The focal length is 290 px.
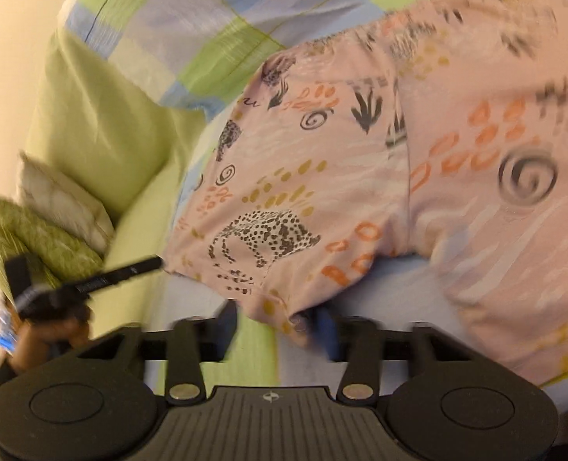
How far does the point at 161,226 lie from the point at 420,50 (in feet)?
1.565

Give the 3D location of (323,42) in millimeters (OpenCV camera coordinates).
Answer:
(50, -234, 307)

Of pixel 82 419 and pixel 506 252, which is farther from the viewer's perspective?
pixel 506 252

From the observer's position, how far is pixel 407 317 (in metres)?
0.125

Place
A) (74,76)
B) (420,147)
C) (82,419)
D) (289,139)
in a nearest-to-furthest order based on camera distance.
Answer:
(82,419) < (420,147) < (289,139) < (74,76)

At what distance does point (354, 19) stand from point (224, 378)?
452 mm

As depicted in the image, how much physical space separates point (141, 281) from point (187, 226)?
213 millimetres

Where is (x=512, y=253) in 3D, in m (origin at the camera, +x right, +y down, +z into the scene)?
(0.102, 0.009, 0.100)

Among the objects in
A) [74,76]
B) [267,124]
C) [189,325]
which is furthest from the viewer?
[74,76]

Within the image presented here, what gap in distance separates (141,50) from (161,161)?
1.080ft

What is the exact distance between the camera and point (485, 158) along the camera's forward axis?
0.399 ft

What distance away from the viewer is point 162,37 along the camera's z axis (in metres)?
0.389

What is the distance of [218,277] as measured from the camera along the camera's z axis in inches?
9.25

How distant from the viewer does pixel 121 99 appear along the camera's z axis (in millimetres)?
515

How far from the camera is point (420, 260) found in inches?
5.20

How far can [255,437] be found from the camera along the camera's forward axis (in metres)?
0.042

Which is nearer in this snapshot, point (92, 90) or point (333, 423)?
point (333, 423)

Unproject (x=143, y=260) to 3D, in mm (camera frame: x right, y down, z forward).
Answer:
(-163, 34, 311)

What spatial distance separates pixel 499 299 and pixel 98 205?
0.861 metres

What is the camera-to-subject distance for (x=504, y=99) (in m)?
0.122

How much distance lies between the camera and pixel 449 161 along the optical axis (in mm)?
136

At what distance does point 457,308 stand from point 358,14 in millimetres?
412

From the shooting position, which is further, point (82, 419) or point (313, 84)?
point (313, 84)
